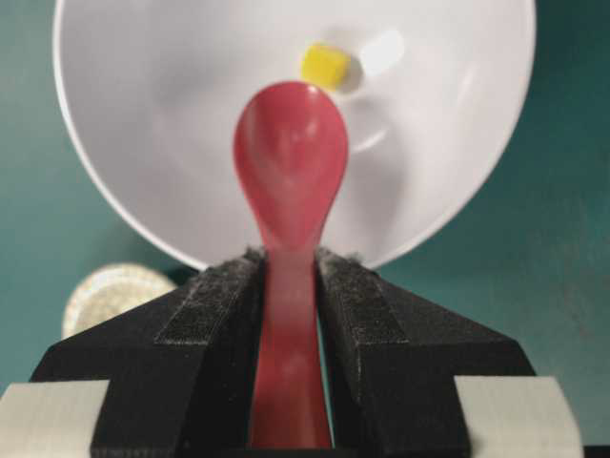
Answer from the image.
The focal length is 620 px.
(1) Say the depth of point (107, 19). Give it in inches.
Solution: 8.5
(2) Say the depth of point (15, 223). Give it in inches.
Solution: 11.8
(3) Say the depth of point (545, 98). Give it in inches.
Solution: 9.0
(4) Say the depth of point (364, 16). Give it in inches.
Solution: 9.1
